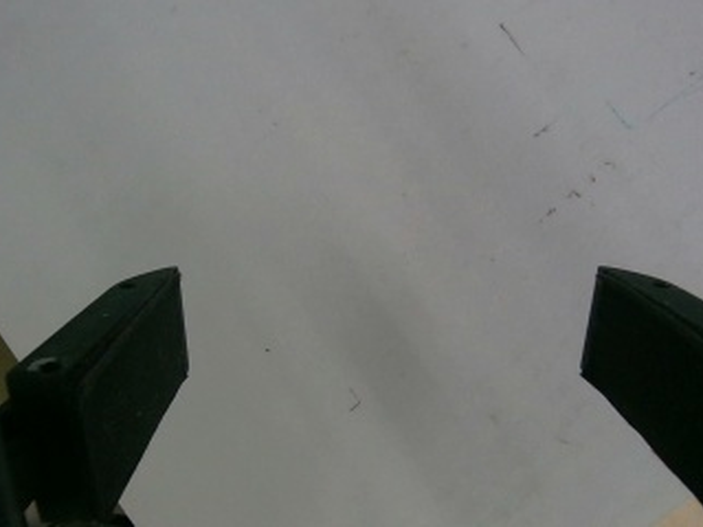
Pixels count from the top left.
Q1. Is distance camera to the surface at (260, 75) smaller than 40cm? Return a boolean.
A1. true

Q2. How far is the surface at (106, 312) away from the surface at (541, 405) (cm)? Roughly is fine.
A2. 16cm

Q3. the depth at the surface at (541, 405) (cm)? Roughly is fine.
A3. 18cm

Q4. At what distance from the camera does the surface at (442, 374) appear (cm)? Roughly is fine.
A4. 19cm

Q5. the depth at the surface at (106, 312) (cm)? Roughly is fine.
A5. 8cm

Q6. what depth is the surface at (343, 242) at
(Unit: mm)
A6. 189mm

